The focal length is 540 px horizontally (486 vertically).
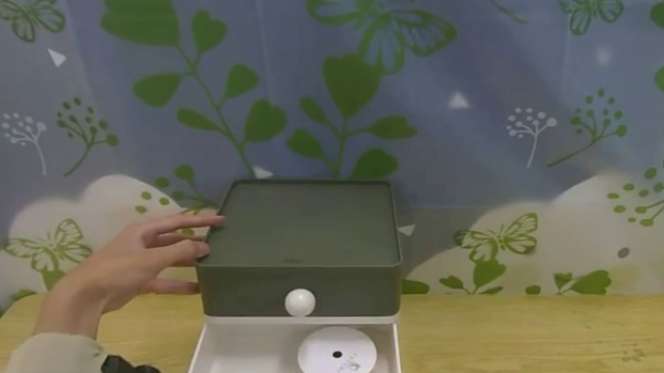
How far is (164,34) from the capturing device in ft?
1.945

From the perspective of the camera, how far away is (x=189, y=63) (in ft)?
2.001

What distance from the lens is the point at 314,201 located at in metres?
0.653

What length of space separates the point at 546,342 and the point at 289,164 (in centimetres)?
41.8

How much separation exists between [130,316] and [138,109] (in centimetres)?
32.7

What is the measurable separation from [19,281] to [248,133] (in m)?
0.416

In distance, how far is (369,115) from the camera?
0.632 meters

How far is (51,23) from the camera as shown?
599 mm

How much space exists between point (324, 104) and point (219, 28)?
0.144 metres

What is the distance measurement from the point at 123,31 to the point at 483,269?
1.831 ft

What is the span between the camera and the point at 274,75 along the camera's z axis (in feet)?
2.009

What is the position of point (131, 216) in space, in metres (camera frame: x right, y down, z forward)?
(-0.260, 0.044, 0.726)

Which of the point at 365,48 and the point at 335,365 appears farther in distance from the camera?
the point at 365,48

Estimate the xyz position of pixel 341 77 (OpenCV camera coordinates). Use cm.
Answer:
(1.1, -13.6, 60.4)

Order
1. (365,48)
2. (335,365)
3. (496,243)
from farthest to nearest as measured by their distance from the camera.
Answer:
(496,243) → (365,48) → (335,365)

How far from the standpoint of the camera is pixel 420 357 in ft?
2.193

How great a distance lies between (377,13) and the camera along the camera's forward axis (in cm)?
57.0

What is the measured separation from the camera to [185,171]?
68.3 cm

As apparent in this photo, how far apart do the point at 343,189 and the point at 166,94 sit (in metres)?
0.240

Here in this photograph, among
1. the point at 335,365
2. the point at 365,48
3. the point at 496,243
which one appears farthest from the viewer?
the point at 496,243

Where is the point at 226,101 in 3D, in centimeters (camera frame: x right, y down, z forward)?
(-12.1, -10.9, 63.2)

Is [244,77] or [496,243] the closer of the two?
[244,77]

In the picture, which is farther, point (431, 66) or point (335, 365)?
point (431, 66)
